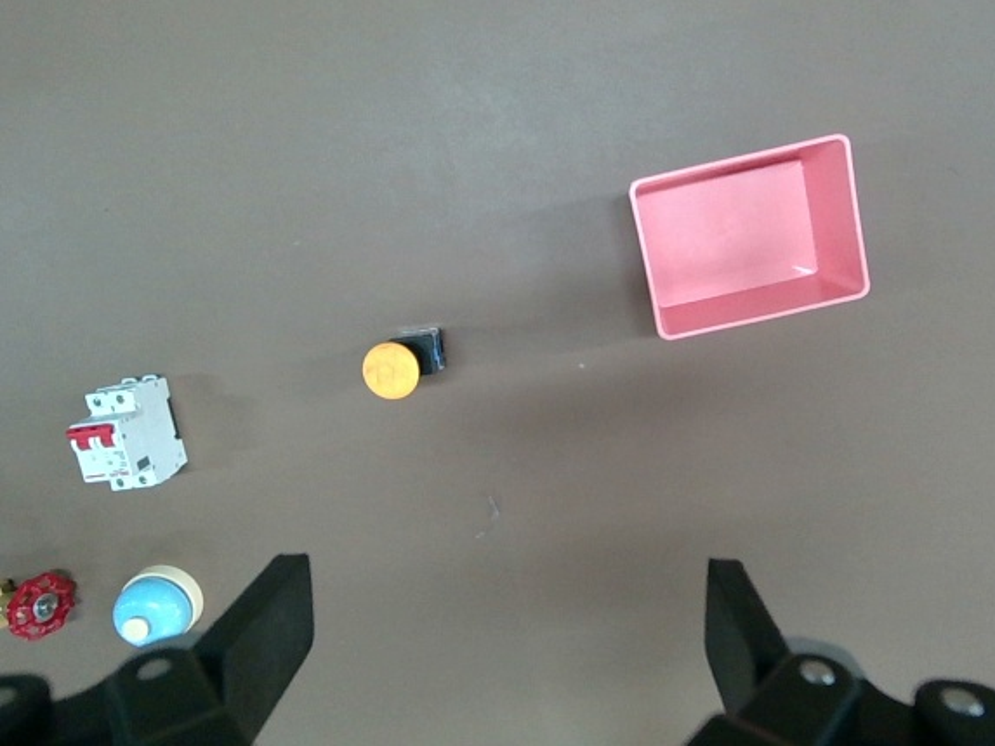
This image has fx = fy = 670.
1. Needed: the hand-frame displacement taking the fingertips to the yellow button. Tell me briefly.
It needs 9.8 cm left, 0.1 cm up and 28.4 cm forward.
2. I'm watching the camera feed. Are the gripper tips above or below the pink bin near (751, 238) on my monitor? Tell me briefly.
In the image, the gripper tips are below the pink bin near (751, 238).
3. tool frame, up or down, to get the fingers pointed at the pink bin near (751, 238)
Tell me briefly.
Move the gripper up.
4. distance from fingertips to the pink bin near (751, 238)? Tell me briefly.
Something like 39.9 cm.
